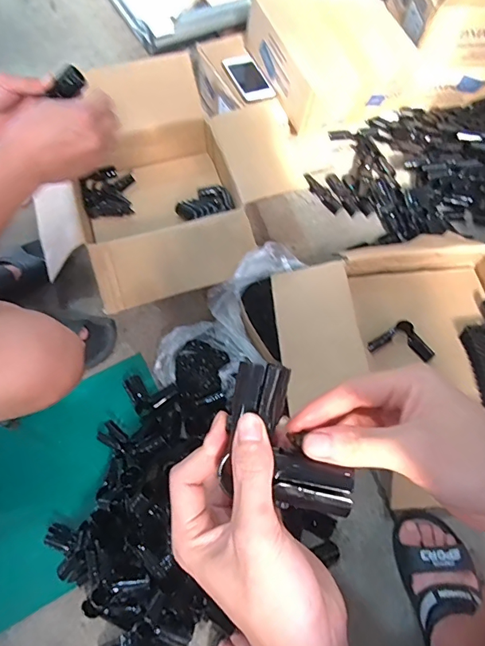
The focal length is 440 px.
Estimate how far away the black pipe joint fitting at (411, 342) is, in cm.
78.1
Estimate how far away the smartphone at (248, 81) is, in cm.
105.3
